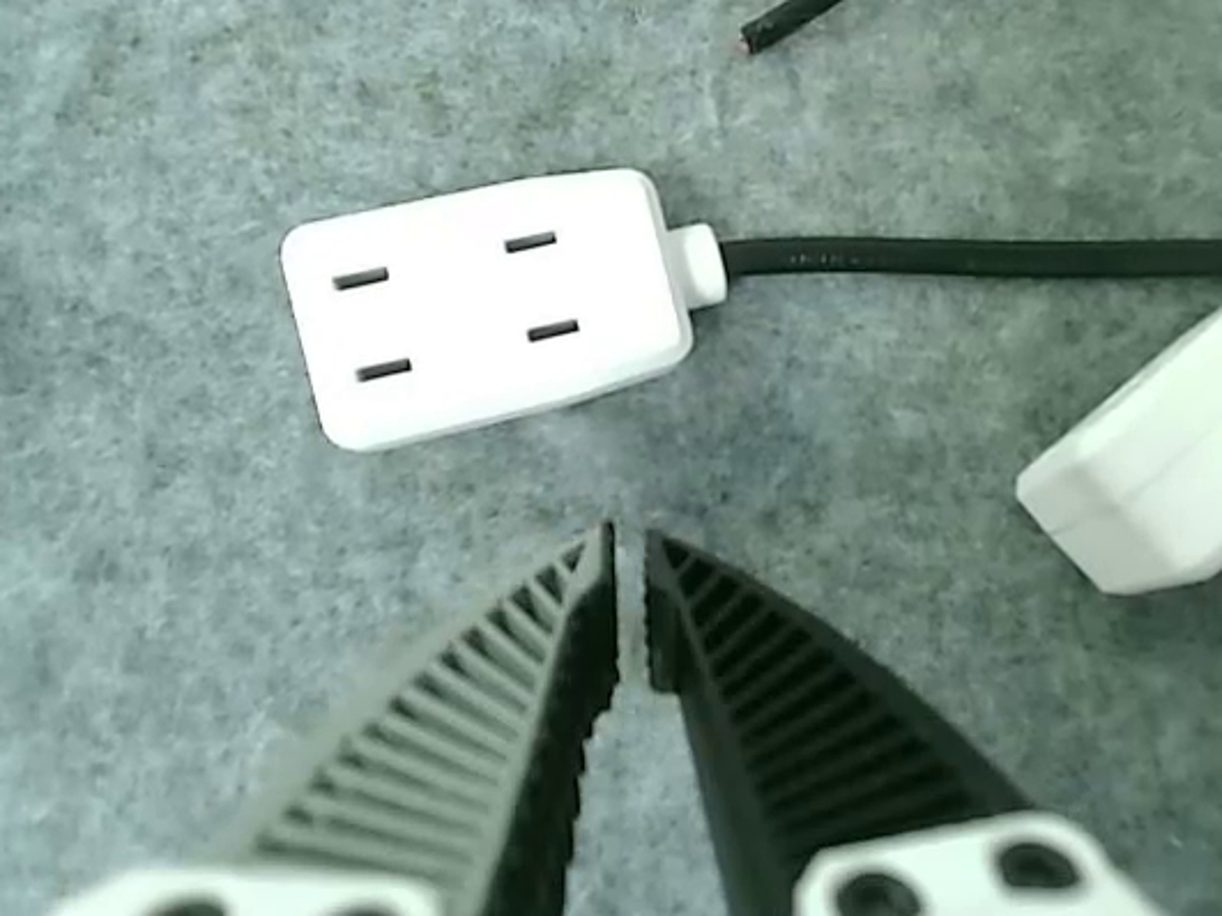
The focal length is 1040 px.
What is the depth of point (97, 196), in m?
0.16
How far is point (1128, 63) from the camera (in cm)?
15.5
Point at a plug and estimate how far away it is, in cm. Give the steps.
Position in the image: (502, 300)
Endpoints: (303, 345), (719, 248)
Size in the image = sqrt((719 - 303)**2 + (345 - 248)**2) = 427 px
Physical size ~ 5.6 cm
Depth = focal length * physical size / size in the image = 1040 * 5.6 / 427 = 13.6 cm
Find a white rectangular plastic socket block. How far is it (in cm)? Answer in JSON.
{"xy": [1200, 454], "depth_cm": 12.0}
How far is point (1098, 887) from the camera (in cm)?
7.3
